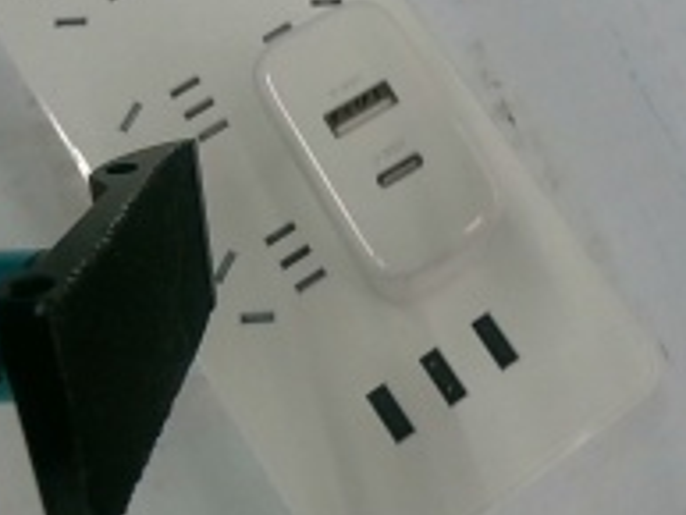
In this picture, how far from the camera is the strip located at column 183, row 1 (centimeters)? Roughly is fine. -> around 19 centimeters
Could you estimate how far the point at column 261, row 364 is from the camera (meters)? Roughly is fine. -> around 0.17 meters
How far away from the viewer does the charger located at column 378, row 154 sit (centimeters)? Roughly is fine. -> around 18 centimeters
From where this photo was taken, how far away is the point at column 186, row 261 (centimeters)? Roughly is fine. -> around 11 centimeters
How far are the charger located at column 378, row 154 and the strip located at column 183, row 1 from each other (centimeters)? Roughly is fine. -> around 6 centimeters
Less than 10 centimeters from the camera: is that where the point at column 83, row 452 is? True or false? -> true
